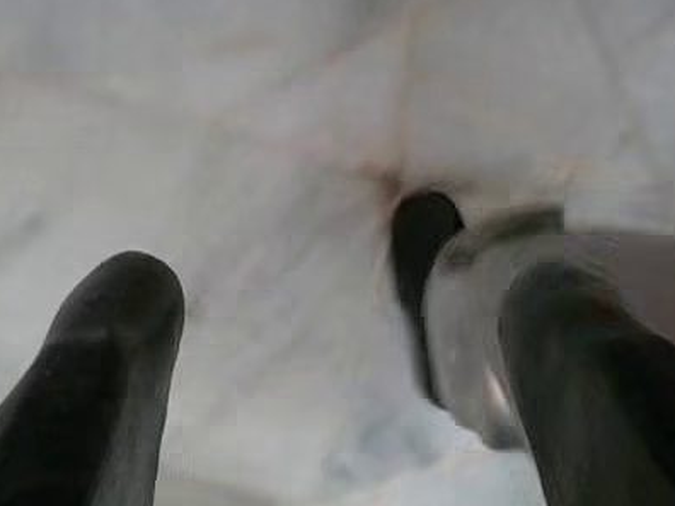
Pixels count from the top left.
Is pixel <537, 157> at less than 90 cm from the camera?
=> yep
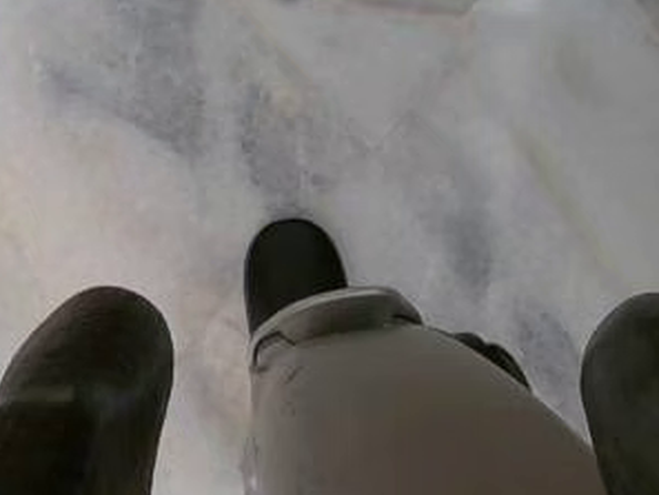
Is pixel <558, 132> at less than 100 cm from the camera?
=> yep
